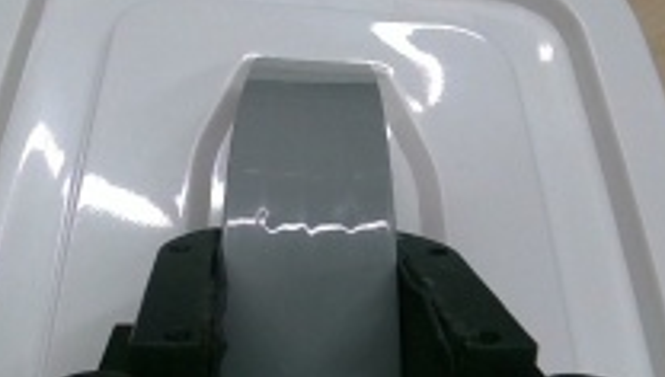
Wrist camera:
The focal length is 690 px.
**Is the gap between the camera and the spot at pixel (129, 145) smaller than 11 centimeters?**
No.

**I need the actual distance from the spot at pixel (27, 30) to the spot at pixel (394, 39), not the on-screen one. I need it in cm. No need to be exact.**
9 centimeters.

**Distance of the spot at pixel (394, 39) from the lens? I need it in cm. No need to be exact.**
18 centimeters.

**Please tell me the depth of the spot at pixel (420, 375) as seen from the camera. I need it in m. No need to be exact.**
0.08 meters.

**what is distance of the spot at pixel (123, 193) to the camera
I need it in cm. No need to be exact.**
14 centimeters.

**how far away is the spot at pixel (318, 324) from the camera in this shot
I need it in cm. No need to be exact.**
9 centimeters.

